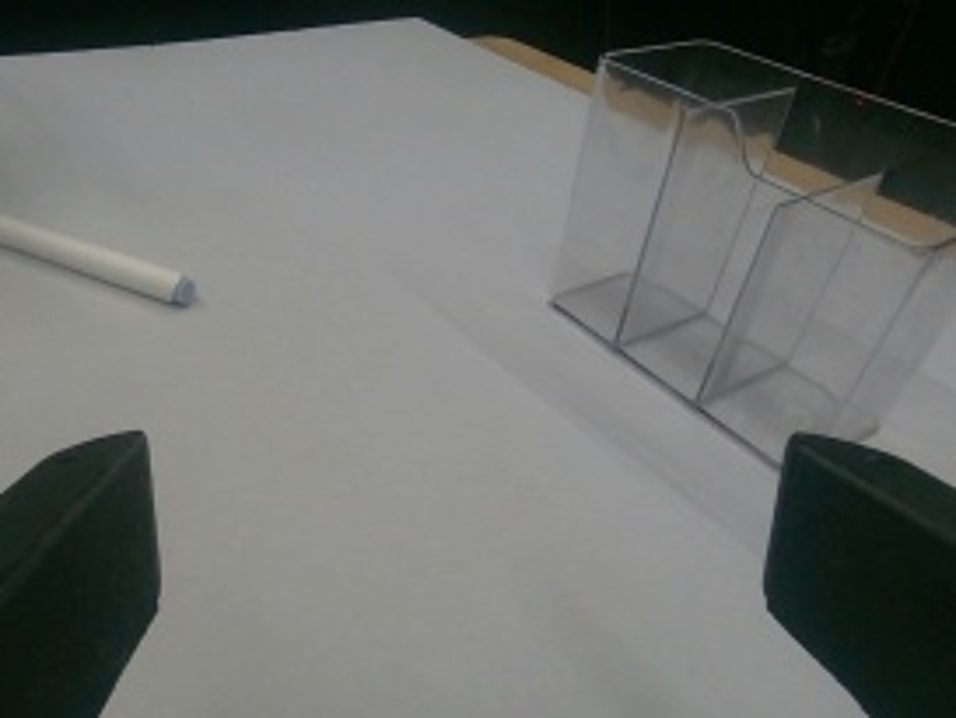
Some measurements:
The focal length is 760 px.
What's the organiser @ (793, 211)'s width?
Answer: 13.0 centimeters
